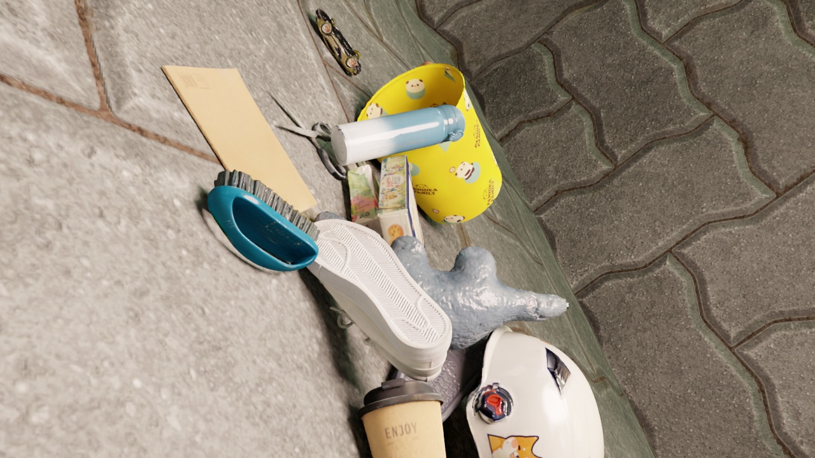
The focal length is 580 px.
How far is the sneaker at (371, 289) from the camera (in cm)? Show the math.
Edges: (315, 221), (440, 371)
Actual size parallel to the image plane ≈ 22.6 cm
Size in the image = √((440 - 315)² + (371 - 221)²) = 195 px
Depth = focal length · actual size / size in the image = 580 · 22.6 / 195 = 67.2 cm
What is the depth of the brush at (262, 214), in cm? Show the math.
Edges: (214, 181), (314, 260)
Actual size parallel to the image plane ≈ 13.3 cm
Size in the image = √((314 - 214)² + (260 - 181)²) = 127 px
Depth = focal length · actual size / size in the image = 580 · 13.3 / 127 = 60.7 cm
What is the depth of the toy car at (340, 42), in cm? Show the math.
Edges: (316, 10), (359, 73)
Actual size parallel to the image plane ≈ 16.5 cm
Size in the image = √((359 - 316)² + (73 - 10)²) = 76 px
Depth = focal length · actual size / size in the image = 580 · 16.5 / 76 = 125.9 cm
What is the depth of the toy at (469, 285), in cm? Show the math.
Edges: (392, 244), (567, 307)
Actual size parallel to the image plane ≈ 24.0 cm
Size in the image = √((567 - 392)² + (307 - 244)²) = 186 px
Depth = focal length · actual size / size in the image = 580 · 24.0 / 186 = 74.8 cm
